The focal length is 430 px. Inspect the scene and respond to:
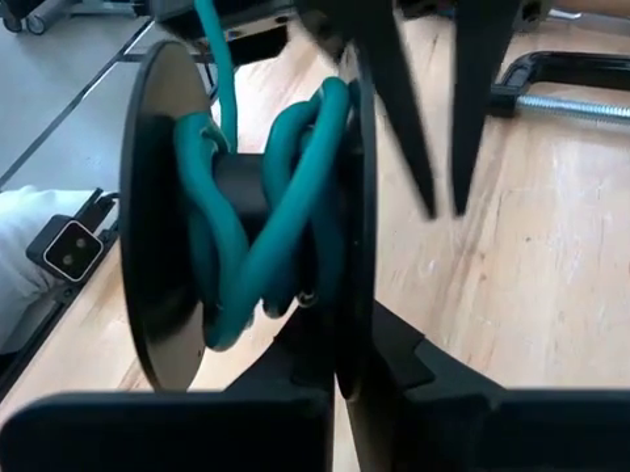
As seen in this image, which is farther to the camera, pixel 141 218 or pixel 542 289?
pixel 542 289

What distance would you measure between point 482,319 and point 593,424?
0.25 m

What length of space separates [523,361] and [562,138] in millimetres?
183

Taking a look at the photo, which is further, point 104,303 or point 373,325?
point 104,303

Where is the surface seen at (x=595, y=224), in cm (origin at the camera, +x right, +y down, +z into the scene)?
(18.4, -0.7, 28.9)

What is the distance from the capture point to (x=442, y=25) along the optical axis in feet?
1.50

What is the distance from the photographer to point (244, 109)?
46.4 centimetres

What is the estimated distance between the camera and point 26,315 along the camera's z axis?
18.78 inches

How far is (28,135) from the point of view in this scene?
2274 millimetres

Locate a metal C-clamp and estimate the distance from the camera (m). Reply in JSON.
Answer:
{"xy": [593, 97], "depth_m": 0.349}

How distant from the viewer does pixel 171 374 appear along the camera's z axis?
3.58 inches

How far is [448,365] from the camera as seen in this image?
0.216 feet

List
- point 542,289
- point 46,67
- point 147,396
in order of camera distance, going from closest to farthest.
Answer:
1. point 147,396
2. point 542,289
3. point 46,67

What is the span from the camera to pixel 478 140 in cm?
13.3

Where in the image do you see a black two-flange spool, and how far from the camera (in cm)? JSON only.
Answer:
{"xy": [155, 224], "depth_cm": 8.5}

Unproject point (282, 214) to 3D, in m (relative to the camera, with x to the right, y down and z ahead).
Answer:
(-0.006, -0.004, 0.081)

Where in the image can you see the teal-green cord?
(285, 226)

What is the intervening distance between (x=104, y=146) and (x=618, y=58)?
2.11 meters

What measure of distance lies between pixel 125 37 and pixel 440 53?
2.84 meters

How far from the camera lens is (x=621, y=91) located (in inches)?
13.61
